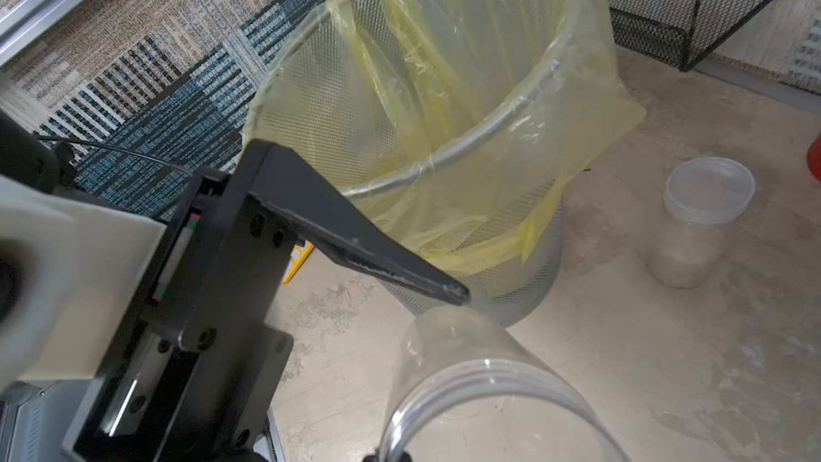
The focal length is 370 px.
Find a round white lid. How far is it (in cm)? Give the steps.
Position in the image: (709, 188)
Edge pixels: (706, 223), (712, 157)
Apparent span = √((712 − 706)² + (223 − 157)²) = 66 px
Actual span ≈ 5.4 cm
Distance from the camera = focal length × actual span / apparent span = 370 × 5.4 / 66 = 30.3 cm
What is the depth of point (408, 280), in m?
0.12
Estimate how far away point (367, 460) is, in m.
0.09
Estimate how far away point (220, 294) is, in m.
0.13
